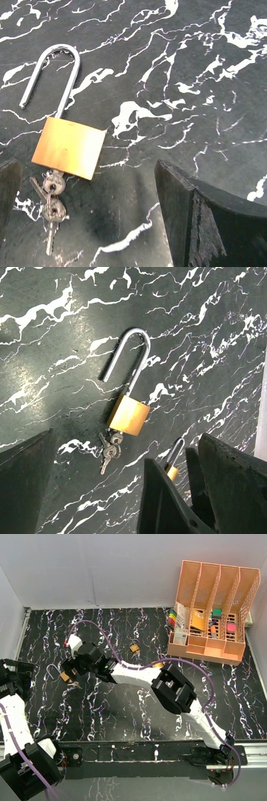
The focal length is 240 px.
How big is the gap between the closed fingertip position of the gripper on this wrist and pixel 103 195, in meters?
0.076

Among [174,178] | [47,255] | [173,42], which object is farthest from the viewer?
[173,42]

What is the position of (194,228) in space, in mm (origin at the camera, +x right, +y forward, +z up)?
(23, 95, -36)

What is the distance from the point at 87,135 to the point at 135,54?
4.07 inches

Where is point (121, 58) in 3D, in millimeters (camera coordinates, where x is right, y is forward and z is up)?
(-14, 250, 77)

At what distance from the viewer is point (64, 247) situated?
0.653 feet

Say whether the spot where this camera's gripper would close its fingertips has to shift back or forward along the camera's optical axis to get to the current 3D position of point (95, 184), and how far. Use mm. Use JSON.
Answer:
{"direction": "forward", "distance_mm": 69}

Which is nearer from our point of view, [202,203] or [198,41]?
[202,203]

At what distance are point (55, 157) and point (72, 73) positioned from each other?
3.38 inches

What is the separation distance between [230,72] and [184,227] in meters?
0.194

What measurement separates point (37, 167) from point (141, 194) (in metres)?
0.099

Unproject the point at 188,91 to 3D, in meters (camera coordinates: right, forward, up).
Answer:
(0.052, 0.245, 0.041)

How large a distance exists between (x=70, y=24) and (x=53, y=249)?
22.8 cm

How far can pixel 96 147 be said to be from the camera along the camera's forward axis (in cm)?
20.9

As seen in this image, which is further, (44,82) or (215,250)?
(44,82)

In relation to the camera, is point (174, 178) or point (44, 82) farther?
point (44, 82)

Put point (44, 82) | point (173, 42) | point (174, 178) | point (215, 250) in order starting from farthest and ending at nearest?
point (173, 42) > point (44, 82) > point (174, 178) > point (215, 250)

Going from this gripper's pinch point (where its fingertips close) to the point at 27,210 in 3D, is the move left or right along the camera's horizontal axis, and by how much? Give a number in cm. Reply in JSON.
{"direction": "left", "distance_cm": 6.6}

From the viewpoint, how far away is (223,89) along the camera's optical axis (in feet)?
0.816

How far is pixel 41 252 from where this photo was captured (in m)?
0.196

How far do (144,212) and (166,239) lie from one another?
0.028 m

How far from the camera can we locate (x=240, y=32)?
0.267 metres

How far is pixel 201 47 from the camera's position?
260mm

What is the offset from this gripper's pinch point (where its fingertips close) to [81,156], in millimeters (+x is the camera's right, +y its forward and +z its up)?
(-16, 58, -1)

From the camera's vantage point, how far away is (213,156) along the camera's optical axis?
0.755 ft

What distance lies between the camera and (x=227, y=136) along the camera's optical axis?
9.29 inches

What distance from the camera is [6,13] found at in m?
0.257
